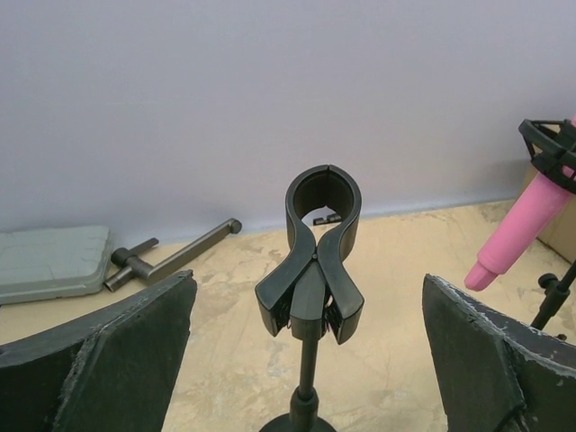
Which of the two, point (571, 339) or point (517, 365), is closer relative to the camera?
point (517, 365)

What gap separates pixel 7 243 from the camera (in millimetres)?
611

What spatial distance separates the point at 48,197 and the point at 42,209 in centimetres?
2.3

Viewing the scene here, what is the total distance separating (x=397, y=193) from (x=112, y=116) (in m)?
0.534

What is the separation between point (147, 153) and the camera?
625mm

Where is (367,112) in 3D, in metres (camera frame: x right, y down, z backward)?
(0.141, -0.181, -0.670)

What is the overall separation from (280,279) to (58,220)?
0.586m

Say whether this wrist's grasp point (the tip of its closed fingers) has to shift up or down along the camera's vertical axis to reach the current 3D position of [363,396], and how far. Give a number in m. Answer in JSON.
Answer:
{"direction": "down", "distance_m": 0.198}

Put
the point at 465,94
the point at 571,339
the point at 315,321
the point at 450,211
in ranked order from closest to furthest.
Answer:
1. the point at 315,321
2. the point at 571,339
3. the point at 465,94
4. the point at 450,211

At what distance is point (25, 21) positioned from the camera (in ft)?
1.633

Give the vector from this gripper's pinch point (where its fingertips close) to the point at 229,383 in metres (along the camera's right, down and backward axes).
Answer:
(-0.078, 0.181, -0.334)

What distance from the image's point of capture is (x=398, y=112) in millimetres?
684

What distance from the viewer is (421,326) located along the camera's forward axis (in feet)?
1.822

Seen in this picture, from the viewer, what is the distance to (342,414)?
450 mm

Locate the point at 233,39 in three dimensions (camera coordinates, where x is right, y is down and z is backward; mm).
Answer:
(-75, -250, -558)

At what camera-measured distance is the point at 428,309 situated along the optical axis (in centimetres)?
13.4

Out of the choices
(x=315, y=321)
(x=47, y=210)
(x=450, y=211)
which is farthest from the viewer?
(x=450, y=211)

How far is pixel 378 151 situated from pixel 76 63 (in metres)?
0.490

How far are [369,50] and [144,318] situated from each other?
60.4 centimetres

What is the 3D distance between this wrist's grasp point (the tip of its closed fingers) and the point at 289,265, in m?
0.049

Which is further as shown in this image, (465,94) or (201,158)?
(465,94)

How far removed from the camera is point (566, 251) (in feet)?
2.192

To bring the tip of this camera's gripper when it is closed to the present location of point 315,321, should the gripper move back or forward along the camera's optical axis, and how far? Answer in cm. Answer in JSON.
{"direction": "forward", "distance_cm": 3.5}

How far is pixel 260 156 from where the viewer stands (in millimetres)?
672

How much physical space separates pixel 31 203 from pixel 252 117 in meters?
0.360

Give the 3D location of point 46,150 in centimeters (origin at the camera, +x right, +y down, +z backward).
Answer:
(-34.3, -9.3, -58.9)

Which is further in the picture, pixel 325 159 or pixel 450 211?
pixel 450 211
